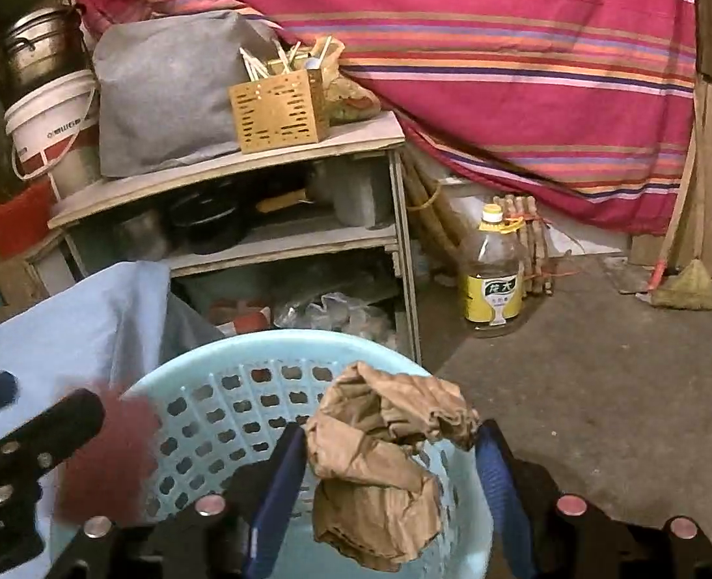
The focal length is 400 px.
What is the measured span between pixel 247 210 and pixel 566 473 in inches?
33.28

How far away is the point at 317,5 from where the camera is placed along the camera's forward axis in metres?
0.79

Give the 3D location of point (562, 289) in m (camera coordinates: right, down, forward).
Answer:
(0.645, -0.009, 1.140)

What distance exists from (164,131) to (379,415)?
0.82 meters

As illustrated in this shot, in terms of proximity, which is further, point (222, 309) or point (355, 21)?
point (222, 309)

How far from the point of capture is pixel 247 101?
2.099 ft

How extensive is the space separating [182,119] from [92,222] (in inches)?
13.38

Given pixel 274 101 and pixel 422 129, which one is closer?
pixel 274 101

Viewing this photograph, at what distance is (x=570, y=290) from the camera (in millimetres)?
1133

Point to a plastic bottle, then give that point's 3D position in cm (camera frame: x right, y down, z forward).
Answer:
(493, 281), at (32.8, -2.3, 92.2)

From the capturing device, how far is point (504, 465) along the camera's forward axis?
0.281 feet

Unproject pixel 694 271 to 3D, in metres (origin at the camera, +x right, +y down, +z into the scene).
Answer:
(1.070, -0.084, 0.943)

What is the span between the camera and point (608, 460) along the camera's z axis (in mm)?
633

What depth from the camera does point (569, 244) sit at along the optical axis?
123.9cm

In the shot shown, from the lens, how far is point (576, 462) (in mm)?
652

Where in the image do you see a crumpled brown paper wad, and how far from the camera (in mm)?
(380, 475), 106 mm

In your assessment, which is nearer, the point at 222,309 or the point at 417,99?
the point at 417,99

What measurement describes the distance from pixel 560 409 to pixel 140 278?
83.7cm

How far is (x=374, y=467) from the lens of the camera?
10.7cm
